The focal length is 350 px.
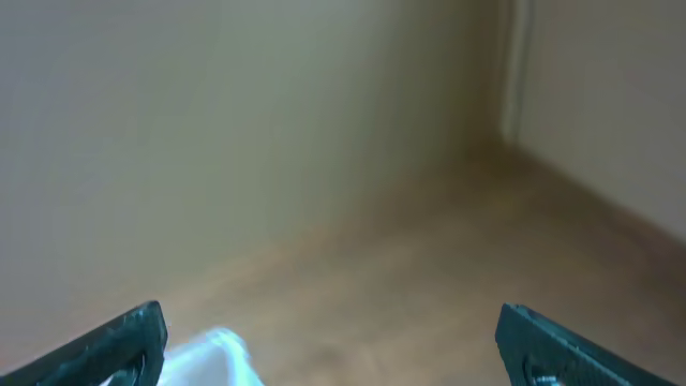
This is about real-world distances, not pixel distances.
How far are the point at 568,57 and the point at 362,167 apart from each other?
40.6 cm

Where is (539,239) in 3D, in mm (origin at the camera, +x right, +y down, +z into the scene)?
(332, 80, 575)

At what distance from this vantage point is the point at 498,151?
0.764 meters

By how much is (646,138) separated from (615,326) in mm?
282

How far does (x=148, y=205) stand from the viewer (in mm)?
586

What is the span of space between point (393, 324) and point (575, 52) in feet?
1.749

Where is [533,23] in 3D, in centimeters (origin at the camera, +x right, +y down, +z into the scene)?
(34.8, -30.4, 62.0)

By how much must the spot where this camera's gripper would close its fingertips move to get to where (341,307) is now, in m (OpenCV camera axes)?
(0.003, 0.161, 0.495)

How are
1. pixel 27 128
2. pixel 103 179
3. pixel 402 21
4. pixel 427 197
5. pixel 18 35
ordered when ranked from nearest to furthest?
pixel 18 35 → pixel 27 128 → pixel 103 179 → pixel 402 21 → pixel 427 197

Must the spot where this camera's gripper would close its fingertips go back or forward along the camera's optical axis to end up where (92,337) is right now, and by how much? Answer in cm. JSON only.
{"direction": "back", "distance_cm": 2.5}

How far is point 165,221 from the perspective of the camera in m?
0.614

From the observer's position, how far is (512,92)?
722mm

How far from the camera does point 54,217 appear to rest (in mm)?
537

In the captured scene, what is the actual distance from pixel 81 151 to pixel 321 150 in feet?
1.229

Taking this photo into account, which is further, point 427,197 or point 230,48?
point 427,197

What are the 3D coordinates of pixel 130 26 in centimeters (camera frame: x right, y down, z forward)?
(-26.5, -20.9, 43.6)

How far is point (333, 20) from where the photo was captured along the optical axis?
1.758ft

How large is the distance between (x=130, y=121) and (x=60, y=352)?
524 millimetres

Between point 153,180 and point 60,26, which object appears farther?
point 153,180

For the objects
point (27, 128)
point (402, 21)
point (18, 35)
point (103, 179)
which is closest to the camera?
point (18, 35)

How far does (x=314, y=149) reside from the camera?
0.652m

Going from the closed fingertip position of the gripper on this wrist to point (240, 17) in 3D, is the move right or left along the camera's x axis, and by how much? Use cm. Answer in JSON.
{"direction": "left", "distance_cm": 13.7}

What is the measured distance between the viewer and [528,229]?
59.5 cm

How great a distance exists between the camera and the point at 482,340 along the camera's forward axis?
48.3cm

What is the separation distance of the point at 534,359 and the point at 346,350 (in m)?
0.496

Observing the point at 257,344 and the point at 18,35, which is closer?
the point at 18,35

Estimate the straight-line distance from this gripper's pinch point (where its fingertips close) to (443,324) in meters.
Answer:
0.477
